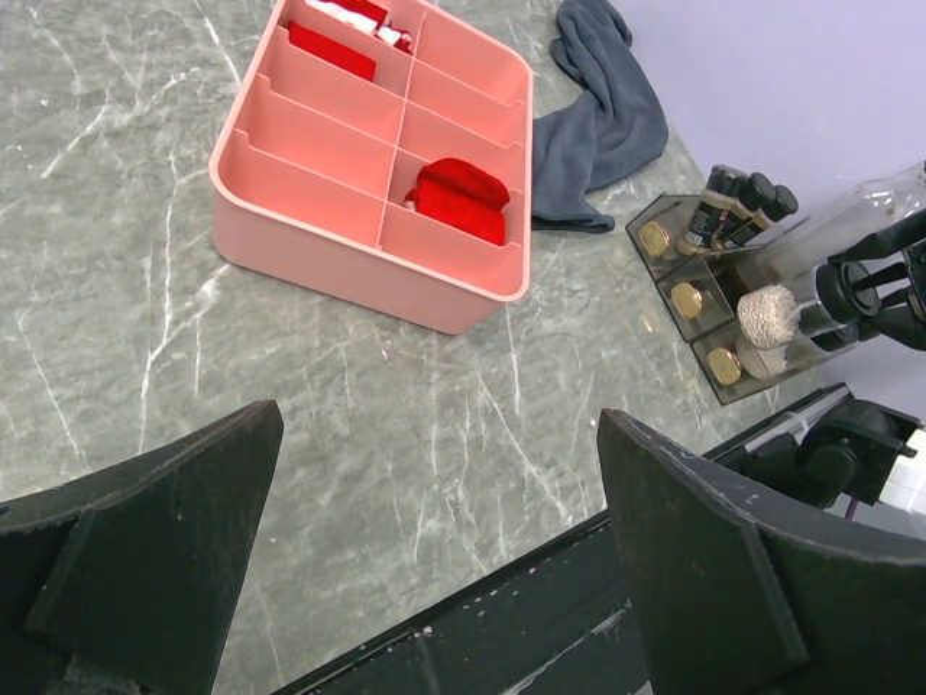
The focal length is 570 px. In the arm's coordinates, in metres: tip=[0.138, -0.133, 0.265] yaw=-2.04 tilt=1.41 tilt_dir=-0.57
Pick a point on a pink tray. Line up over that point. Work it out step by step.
Pink tray: pixel (320, 155)
Spot straight below the gripper: (250, 553)
Offset right in the image ~ -0.006 m (measured parallel to the ground, though from here the point appears right of the landing spot)
Offset up in the image ~ 0.308 m
Image right, in the arm's axes = (cos(yaw), sin(yaw)) = (cos(-2.04), sin(-2.04)) = (-0.452, -0.892)
Image up, in the arm's axes = (-sin(yaw), cos(yaw)) = (0.892, -0.452)
Move = offset right * image right + offset up * image up = -0.006 * (-0.452, -0.892) + 0.308 * (0.892, -0.452) = (0.277, -0.134) m
Target = tip + move = (0.138, -0.133) + (0.277, -0.134) = (0.415, -0.267) m
Distance to move = sqrt(0.277**2 + (-0.134)**2) = 0.308 m
Lined up already (within 0.02 m)? 0.308 >= 0.02, so no
